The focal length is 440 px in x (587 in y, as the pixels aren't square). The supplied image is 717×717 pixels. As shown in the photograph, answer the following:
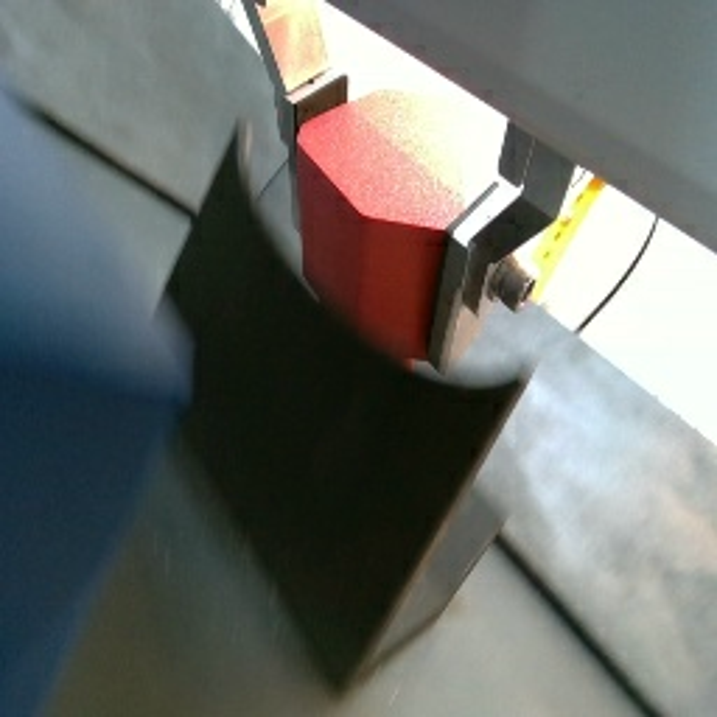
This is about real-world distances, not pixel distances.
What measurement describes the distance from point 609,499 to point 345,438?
0.288 metres

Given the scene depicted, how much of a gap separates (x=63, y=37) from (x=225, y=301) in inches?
12.42

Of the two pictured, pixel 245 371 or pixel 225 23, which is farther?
pixel 225 23

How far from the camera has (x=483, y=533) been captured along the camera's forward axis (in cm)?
18.6

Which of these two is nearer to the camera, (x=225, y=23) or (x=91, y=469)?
(x=91, y=469)

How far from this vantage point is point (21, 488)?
94mm

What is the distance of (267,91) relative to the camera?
0.561 meters

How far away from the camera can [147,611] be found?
0.090 metres

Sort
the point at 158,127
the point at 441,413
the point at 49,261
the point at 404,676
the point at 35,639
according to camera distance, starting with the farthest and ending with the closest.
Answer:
the point at 158,127
the point at 49,261
the point at 404,676
the point at 441,413
the point at 35,639

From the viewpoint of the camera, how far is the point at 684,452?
0.349 m

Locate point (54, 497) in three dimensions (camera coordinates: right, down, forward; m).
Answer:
(-0.067, 0.023, 0.098)

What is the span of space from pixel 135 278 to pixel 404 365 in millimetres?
172

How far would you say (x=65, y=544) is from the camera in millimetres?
91

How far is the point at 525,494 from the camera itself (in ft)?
1.053

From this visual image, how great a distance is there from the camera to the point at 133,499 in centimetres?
11.2

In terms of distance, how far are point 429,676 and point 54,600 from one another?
10.8 cm

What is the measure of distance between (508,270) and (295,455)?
0.068 m

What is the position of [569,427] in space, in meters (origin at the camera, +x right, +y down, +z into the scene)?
(0.180, 0.040, 0.358)

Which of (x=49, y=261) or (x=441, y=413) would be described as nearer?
(x=441, y=413)

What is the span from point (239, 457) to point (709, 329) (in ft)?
1.909

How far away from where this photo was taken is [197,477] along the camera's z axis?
13.7 cm

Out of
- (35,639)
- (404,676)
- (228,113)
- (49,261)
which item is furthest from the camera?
(228,113)

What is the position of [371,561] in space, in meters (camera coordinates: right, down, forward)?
(0.005, 0.038, 0.110)
